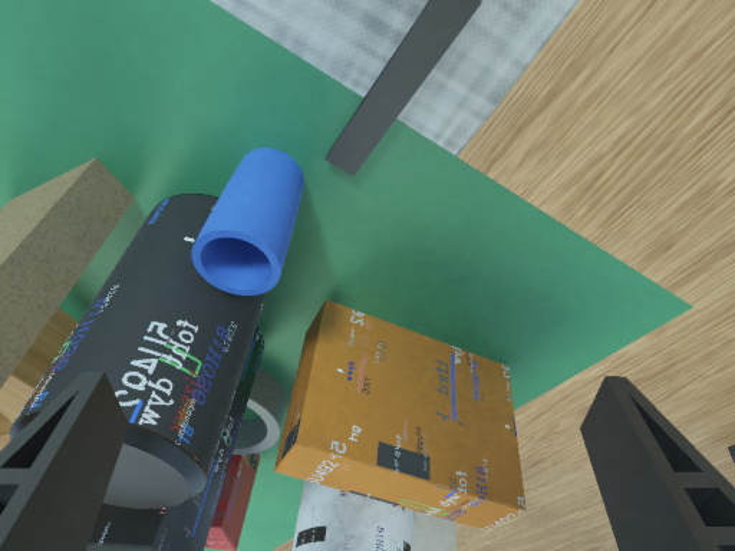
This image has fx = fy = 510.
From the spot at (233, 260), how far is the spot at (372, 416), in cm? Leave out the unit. 10.2
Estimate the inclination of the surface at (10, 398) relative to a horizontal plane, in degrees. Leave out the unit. 0
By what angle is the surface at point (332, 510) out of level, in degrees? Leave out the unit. 90
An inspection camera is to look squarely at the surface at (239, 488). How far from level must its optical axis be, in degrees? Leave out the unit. 1
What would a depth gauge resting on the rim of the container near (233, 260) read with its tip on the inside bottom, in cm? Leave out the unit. 5.6
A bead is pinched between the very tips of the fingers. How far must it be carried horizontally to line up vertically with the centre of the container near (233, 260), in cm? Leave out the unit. 6.5
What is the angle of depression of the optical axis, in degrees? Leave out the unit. 45
